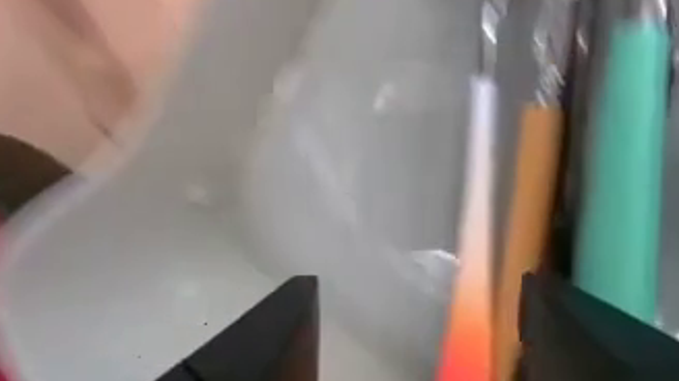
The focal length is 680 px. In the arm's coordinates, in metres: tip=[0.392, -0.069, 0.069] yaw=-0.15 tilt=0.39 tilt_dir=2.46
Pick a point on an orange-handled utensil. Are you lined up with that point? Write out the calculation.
Orange-handled utensil: pixel (487, 305)
Where the gripper would land: (481, 250)
Offset right in the picture ≈ 0.002 m
Offset up in the picture ≈ -0.013 m
Picture right, in the arm's axes = (cos(yaw), sin(yaw)) = (cos(-0.15), sin(-0.15)) = (0.989, -0.149)
Picture up, in the arm's axes = (-sin(yaw), cos(yaw)) = (0.149, 0.989)
Move = offset right * picture right + offset up * picture up = 0.002 * (0.989, -0.149) + (-0.013) * (0.149, 0.989) = (0.000, -0.013) m
Target = tip + move = (0.392, -0.069) + (0.000, -0.013) = (0.392, -0.082) m
Length of the move = sqrt(0.000^2 + (-0.013)^2) = 0.013 m
Lined up (within 0.02 m)? 0.013 < 0.02, so yes
